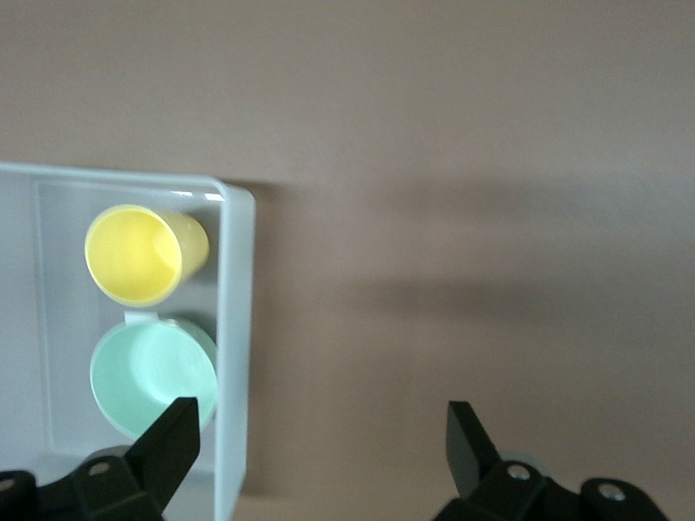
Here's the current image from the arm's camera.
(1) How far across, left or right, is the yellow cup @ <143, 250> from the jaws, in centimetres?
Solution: The lateral shift required before the jaws line up with the yellow cup @ <143, 250> is 17.6cm to the left.
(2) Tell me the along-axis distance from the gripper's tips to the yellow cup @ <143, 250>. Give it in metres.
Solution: The along-axis distance from the fingertips to the yellow cup @ <143, 250> works out to 0.217m.
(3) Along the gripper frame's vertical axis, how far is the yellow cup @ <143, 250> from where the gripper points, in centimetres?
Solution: The up/down move of the end effector in its own frame that lines it up with the yellow cup @ <143, 250> is 5.7cm up.
